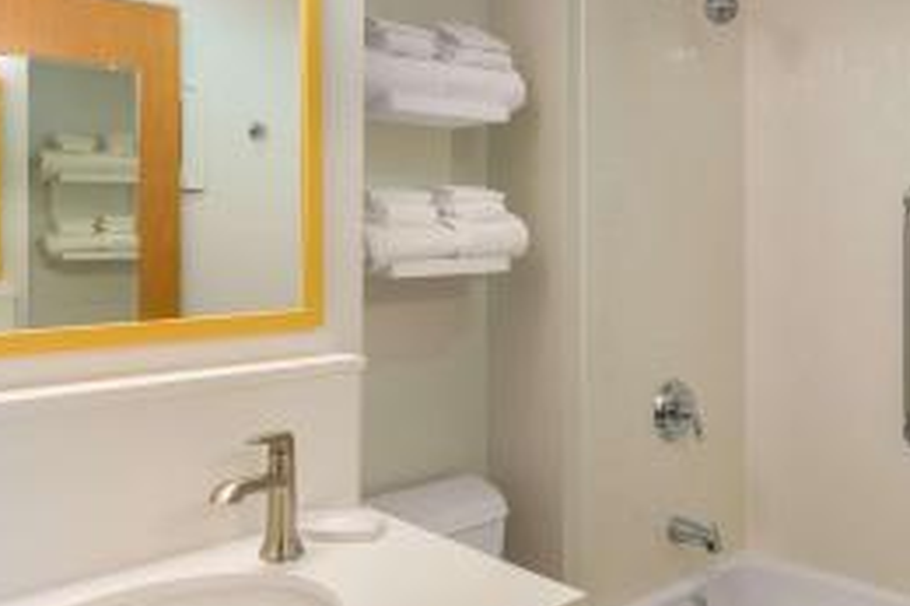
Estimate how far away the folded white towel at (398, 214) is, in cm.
178.8
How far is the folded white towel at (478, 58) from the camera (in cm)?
192.7
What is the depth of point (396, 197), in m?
1.817
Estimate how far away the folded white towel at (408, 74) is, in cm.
176.5
